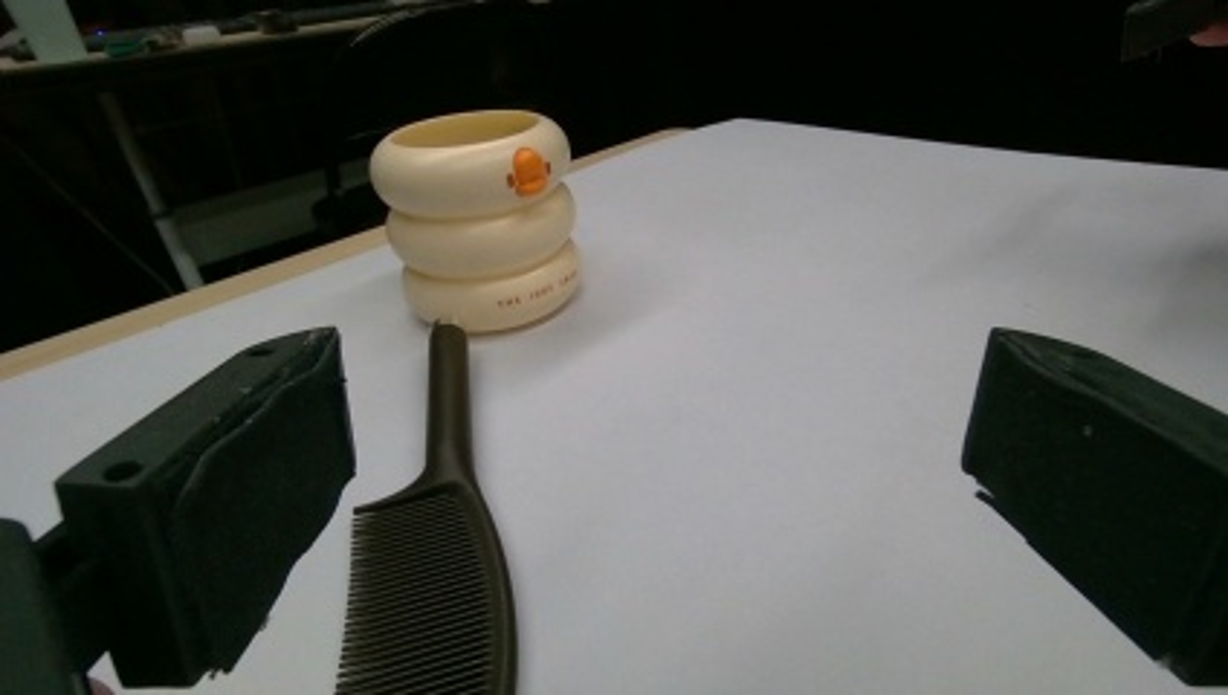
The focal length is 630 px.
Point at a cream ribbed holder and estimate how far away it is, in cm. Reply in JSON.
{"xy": [470, 166], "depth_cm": 28.9}
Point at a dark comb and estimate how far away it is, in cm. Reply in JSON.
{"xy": [427, 644], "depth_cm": 18.1}
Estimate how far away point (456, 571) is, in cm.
19.9
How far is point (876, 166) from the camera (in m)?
0.540
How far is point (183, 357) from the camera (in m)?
0.340
